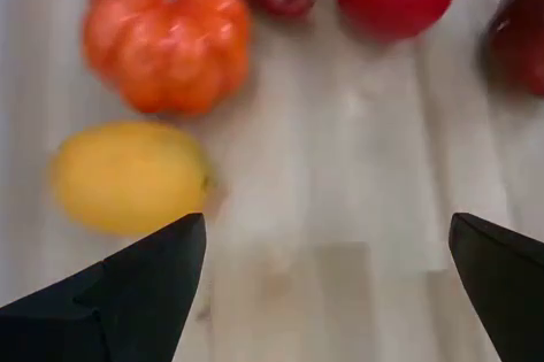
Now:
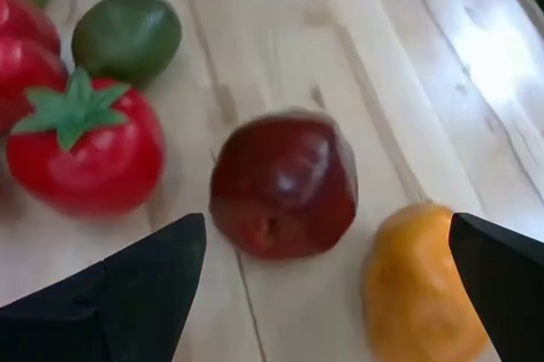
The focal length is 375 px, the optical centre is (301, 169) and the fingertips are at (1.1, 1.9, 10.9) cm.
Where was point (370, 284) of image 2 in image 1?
out of view
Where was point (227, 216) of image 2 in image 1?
[509, 49]
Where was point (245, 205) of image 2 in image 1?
out of view
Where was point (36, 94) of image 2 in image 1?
out of view
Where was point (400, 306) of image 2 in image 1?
out of view
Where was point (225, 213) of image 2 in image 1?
[512, 45]
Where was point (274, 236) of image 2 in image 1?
out of view
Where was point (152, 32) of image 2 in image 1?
out of view
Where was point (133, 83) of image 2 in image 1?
out of view
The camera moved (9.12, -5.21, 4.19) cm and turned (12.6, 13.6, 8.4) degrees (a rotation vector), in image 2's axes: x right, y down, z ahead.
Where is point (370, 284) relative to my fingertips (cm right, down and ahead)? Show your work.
Match in image 1: out of view, so can't triangulate
Depth ≈ 19.5 cm
Right of the camera = (x − centre x) × depth ÷ focal length = (370 − 301) × 19.5 ÷ 375 = 3.6 cm
Down from the camera = (y − centre y) × depth ÷ focal length = (284 − 169) × 19.5 ÷ 375 = 6.0 cm
From the fingertips = (right, down, depth) − fingertips = (3.6, 6.0, 19.5) − (1.1, 1.9, 10.9) = (2.5, 4.1, 8.6) cm
If I closed now, would that point be between the fingertips? no
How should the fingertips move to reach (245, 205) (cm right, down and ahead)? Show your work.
Match in image 1: out of view, so can't triangulate
Depth ≈ 16.9 cm
Right of the camera = (x − centre x) × depth ÷ focal length = (245 − 301) × 16.9 ÷ 375 = -2.5 cm
Down from the camera = (y − centre y) × depth ÷ focal length = (205 − 169) × 16.9 ÷ 375 = 1.6 cm
From the fingertips = (right, down, depth) − fingertips = (-2.5, 1.6, 16.9) − (1.1, 1.9, 10.9) = (-3.6, -0.3, 6.0) cm
If I closed now, would that point be between the fingertips? no
